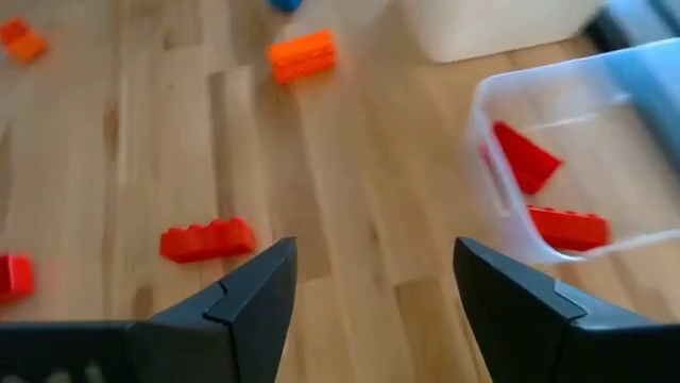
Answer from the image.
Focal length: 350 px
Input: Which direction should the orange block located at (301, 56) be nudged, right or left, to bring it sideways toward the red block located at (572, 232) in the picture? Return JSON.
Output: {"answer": "right"}
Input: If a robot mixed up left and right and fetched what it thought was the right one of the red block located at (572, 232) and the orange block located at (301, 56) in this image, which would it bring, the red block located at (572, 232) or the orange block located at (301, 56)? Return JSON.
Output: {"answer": "the orange block"}
